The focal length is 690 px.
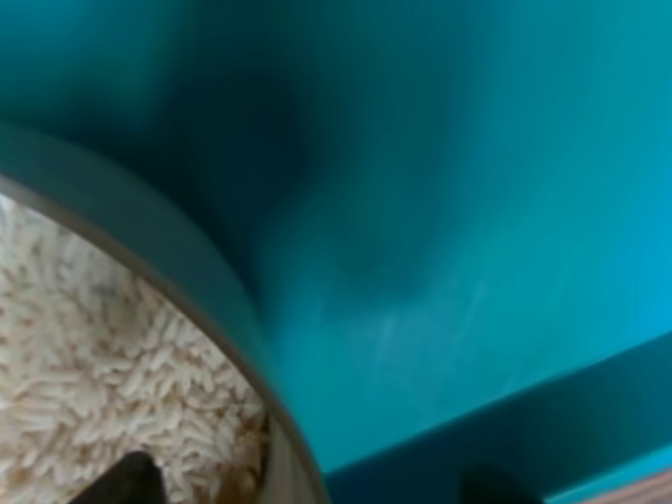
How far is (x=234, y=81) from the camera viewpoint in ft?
0.341

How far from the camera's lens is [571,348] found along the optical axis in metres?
0.124

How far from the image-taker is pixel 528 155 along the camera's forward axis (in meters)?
0.110

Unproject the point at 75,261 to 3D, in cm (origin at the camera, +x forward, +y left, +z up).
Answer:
(10.8, 4.1, -0.1)

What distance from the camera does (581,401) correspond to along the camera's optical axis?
0.125m

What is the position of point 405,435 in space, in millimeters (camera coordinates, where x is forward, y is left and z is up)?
(131, -13, -35)

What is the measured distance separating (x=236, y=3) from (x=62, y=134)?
0.034 m

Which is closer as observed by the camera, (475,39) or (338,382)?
(475,39)

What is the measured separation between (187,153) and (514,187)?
0.052 m

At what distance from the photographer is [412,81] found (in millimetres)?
105

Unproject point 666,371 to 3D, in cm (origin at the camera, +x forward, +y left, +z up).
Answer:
(12.2, -5.8, -2.1)

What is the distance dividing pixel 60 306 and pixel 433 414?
0.069 m

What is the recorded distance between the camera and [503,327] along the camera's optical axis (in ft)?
0.401

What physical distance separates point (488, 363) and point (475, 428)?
0.014 metres

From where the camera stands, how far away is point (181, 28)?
3.96 inches

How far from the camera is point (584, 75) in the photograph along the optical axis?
10.5 cm

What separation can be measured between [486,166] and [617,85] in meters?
0.023

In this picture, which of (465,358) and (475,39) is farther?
(465,358)

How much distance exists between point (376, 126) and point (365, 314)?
33mm

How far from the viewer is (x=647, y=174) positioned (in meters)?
0.111

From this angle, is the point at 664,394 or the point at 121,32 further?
the point at 664,394
